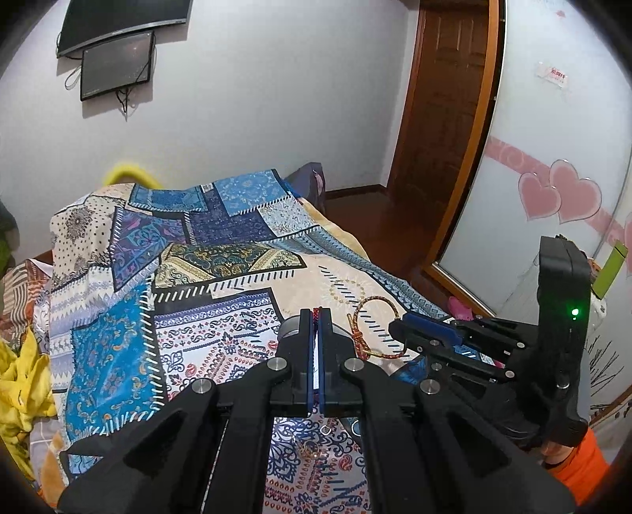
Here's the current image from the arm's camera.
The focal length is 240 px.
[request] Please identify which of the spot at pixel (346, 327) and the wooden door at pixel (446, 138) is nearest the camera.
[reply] the spot at pixel (346, 327)
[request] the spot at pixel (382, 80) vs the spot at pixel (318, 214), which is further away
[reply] the spot at pixel (382, 80)
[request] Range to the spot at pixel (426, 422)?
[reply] roughly 5.1 cm
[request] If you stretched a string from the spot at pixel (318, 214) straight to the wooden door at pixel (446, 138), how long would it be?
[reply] roughly 145.2 cm
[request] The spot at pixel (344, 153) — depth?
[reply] roughly 178.5 cm
